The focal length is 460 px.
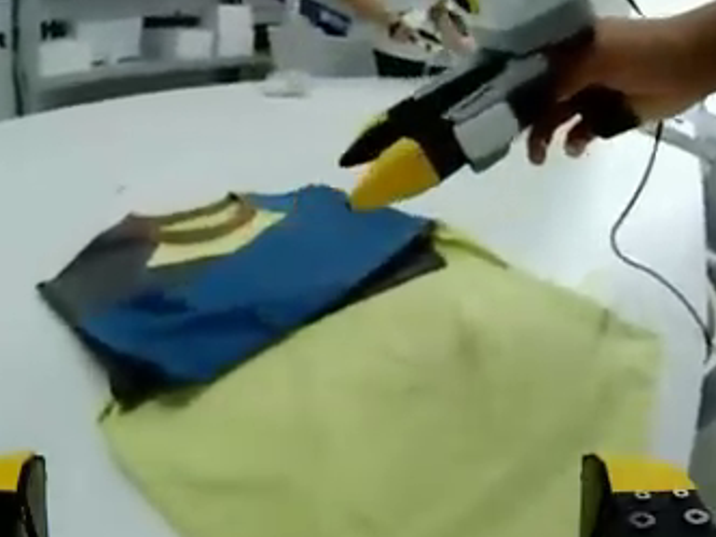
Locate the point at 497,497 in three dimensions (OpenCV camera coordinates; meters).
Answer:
(0.074, 0.118, 0.209)

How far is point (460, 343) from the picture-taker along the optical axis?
0.317 m

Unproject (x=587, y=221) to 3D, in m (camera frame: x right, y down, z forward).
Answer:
(0.319, -0.063, 0.577)

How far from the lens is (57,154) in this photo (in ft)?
1.855

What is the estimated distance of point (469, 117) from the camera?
0.215 metres

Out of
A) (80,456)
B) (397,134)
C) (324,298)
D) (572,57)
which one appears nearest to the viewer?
(80,456)

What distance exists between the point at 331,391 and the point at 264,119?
2.215ft

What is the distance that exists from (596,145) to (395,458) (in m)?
1.168

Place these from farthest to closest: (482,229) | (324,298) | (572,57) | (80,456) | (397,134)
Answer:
(482,229) → (324,298) → (397,134) → (572,57) → (80,456)

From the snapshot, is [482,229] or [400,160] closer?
[400,160]

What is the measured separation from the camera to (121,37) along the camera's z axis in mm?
1935

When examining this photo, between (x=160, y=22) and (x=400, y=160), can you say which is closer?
(x=400, y=160)

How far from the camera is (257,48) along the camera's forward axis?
8.486ft

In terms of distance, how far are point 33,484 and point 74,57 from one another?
218.8 cm

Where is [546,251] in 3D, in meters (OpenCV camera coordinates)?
(0.207, -0.018, 0.472)

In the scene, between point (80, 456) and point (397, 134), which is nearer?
point (80, 456)

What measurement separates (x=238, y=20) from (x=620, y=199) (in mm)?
2289

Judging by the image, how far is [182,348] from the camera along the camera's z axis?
0.262 m

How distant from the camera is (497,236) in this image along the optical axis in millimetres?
488

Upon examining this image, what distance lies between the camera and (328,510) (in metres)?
0.194

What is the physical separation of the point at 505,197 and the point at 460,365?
370 mm

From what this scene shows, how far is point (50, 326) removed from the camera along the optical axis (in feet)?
0.873

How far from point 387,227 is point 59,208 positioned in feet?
1.149
